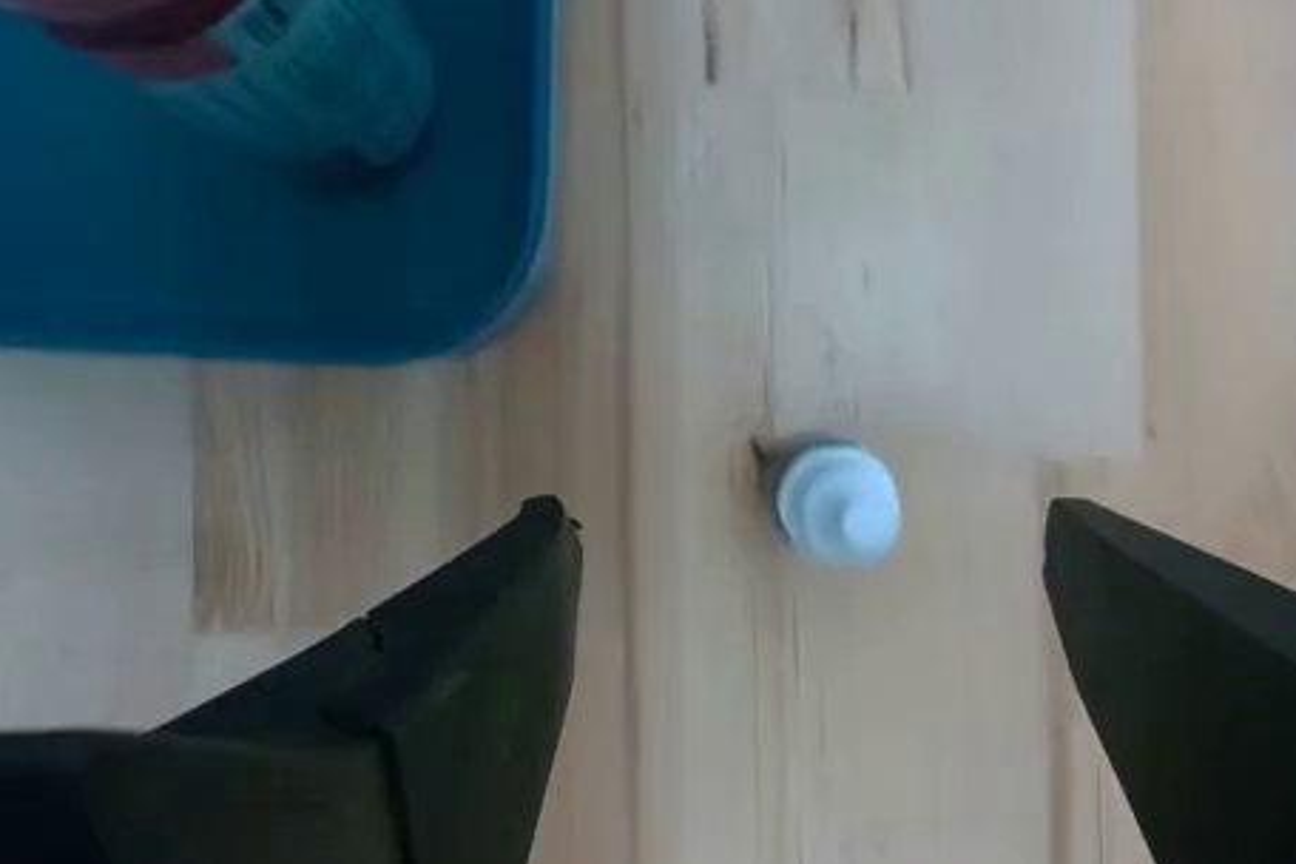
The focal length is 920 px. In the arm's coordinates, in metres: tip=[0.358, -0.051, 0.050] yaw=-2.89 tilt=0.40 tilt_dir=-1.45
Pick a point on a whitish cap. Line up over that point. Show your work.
Whitish cap: at (831, 498)
Going straight down, the gripper lands at: (792, 508)
Offset right in the picture ≈ 0.006 m
Offset up in the picture ≈ 0.002 m
Picture right, in the arm's axes = (cos(yaw), sin(yaw)) = (cos(-2.89), sin(-2.89)) = (-0.969, -0.249)
Picture up, in the arm's axes = (-sin(yaw), cos(yaw)) = (0.249, -0.969)
Move = offset right * picture right + offset up * picture up = 0.006 * (-0.969, -0.249) + 0.002 * (0.249, -0.969) = (-0.005, -0.003) m
New position = tip + move = (0.358, -0.051) + (-0.005, -0.003) = (0.353, -0.054) m
Length of the move = sqrt((-0.005)^2 + (-0.003)^2) = 0.006 m
Lined up before moving (within 0.02 m)? 0.006 < 0.02, so yes
